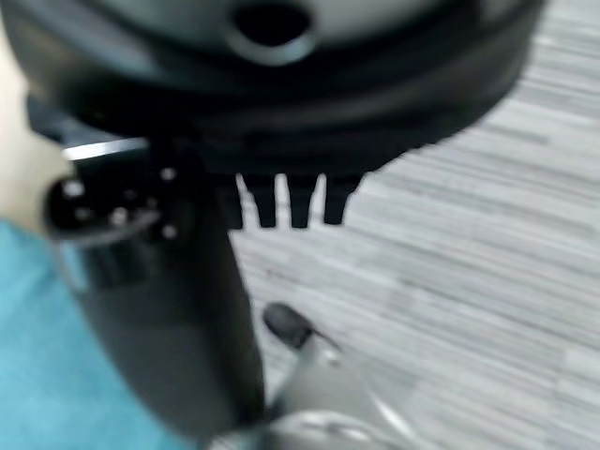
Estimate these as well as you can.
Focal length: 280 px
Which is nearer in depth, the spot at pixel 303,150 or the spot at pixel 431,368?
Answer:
the spot at pixel 303,150
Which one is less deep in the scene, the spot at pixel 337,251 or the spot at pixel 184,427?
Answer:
the spot at pixel 184,427
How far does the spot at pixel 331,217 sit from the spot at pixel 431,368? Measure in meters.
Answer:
approx. 0.543 m
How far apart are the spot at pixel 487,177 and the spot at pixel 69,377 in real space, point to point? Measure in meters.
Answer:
approx. 0.793 m
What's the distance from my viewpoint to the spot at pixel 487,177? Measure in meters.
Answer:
approx. 0.614 m
